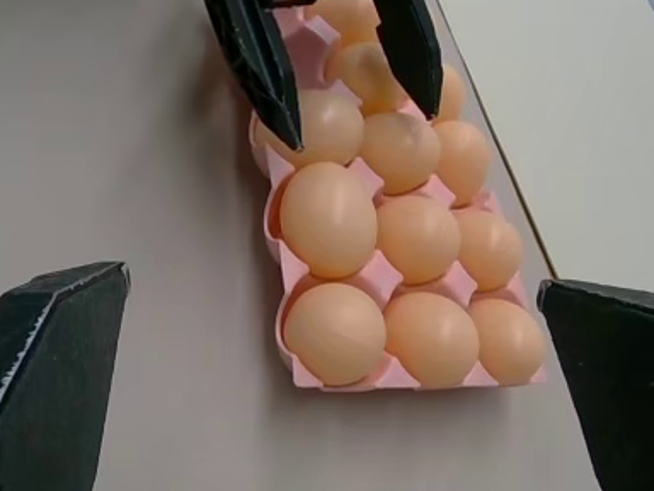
distant one of the surface at (114, 307), the surface at (361, 155):
surface at (361, 155)
extra camera distance the surface at (177, 188) compared to the surface at (28, 319) (cm):
20.3
depth reading for the surface at (510, 307) (cm):
30.0
d(the surface at (114, 307), the surface at (28, 319)) (cm):
2.9
true distance the surface at (361, 155) to the surface at (579, 326) (cm):
21.4
